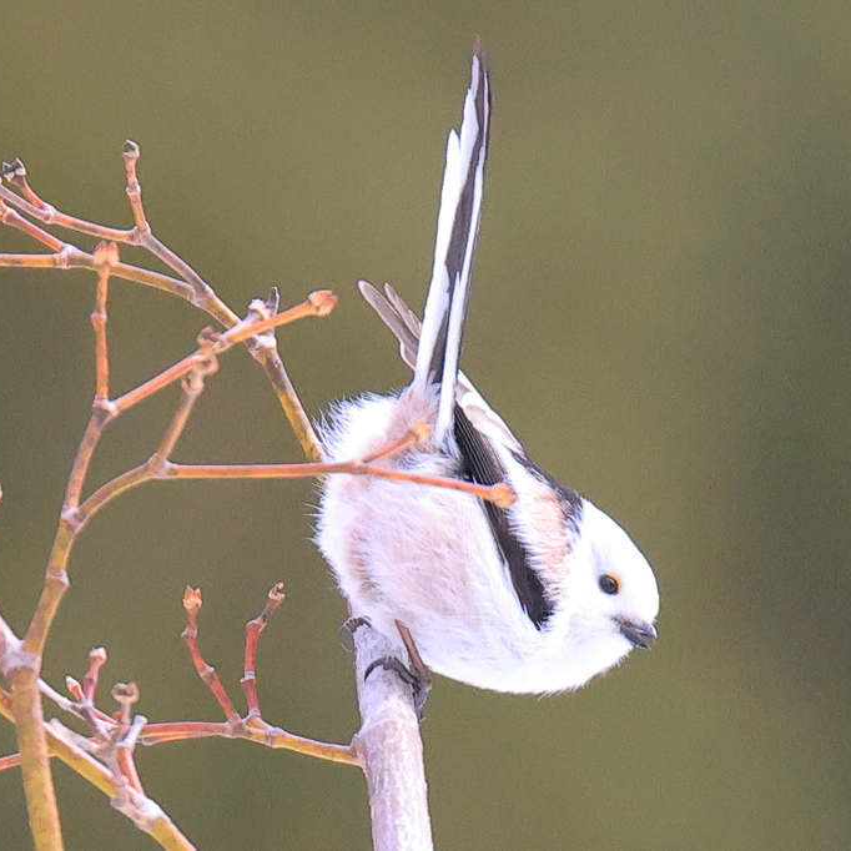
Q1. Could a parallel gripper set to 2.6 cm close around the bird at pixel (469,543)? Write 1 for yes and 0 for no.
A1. 0

